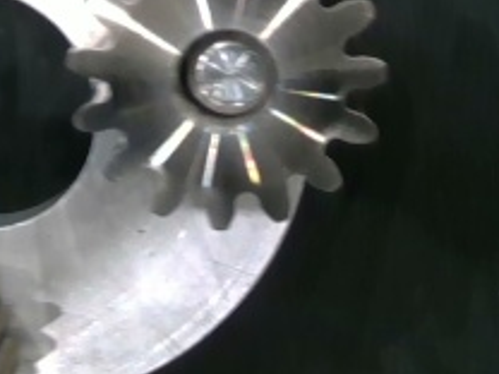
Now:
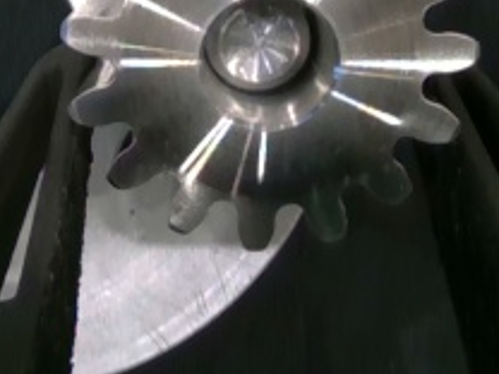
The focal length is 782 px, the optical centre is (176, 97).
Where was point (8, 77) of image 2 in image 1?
[28, 128]
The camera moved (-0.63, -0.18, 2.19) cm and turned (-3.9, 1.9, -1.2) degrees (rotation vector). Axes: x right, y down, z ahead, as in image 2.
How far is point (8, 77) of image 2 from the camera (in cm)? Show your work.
Same point in image 1: (28, 128)
Lens distortion: small
With the camera's turn undone = (28, 128) rotated by (3.9, -1.9, 1.2) degrees = (1, 71)
Disparity in x = 1 − 8 = -7 px, too small to triangulate
Depth by eye ≈ 14.2 cm
